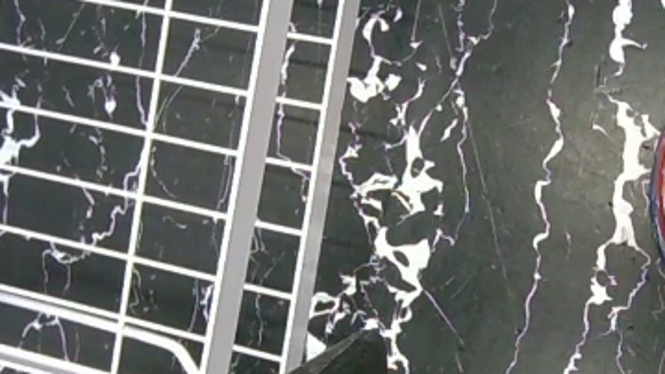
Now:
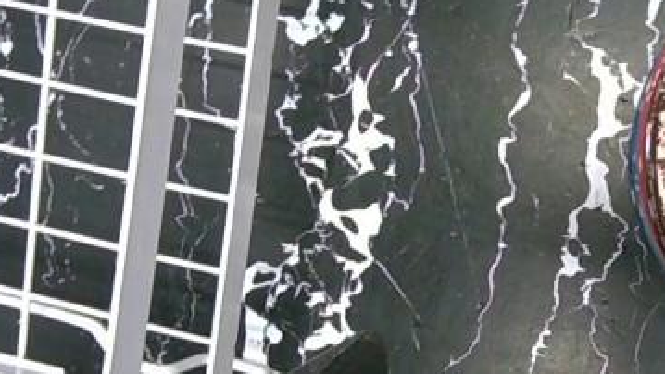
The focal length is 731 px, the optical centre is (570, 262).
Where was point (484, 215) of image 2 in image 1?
[521, 250]
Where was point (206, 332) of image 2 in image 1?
[278, 352]
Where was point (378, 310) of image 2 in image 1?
[425, 335]
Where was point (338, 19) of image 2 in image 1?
[395, 79]
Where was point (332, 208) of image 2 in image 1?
[386, 244]
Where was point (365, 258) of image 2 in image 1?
[415, 288]
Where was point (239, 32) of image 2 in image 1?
[313, 91]
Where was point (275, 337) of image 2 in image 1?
hidden
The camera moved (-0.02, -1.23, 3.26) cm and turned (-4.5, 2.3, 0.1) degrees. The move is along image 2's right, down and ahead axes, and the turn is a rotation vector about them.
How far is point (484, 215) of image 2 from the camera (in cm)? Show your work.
Match in image 1: (521, 250)
Lens distortion: small
Corrected for the turn = (521, 250) rotated by (4.5, -2.3, -0.1) degrees = (491, 192)
Shift in y = 192 − 215 = -23 px
Pixels from centre = 192 − 262 = -70 px
Depth = (focal length × move down − pixels from centre × move ahead) / shift = (731 × (-1.23) − (-70) × 3.26) / (-23) = (-899.13 − (-228.2)) / (-23) = -670.93 / (-23) = 29.2 cm
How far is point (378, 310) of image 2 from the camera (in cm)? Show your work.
Match in image 1: (425, 335)
Lens distortion: small
Corrected for the turn = (425, 335) rotated by (4.5, -2.3, -0.1) degrees = (395, 278)
Shift in y = 278 − 310 = -32 px
Pixels from centre = 278 − 262 = 16 px
Depth = (focal length × move down − pixels from centre × move ahead) / shift = (731 × (-1.23) − 16 × 3.26) / (-32) = (-899.13 − 52.16) / (-32) = -951.29 / (-32) = 29.7 cm
